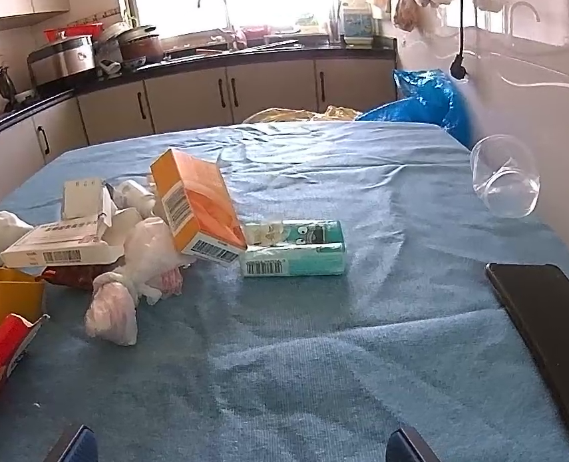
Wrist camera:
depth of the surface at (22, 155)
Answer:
Approximately 131.8 centimetres.
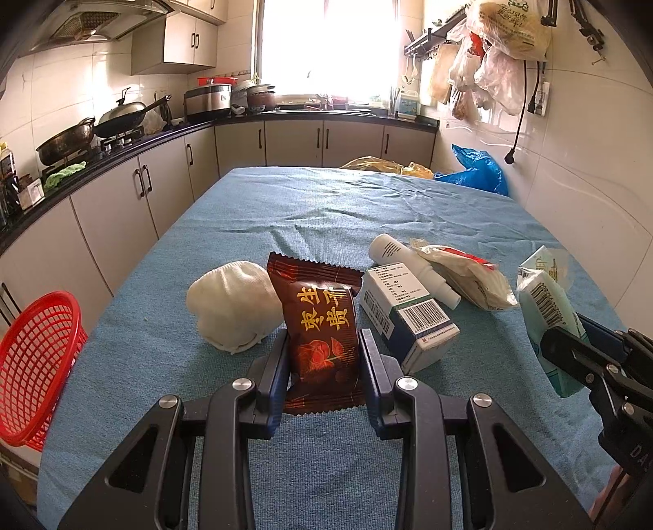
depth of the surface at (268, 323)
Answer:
Approximately 15.7 centimetres.
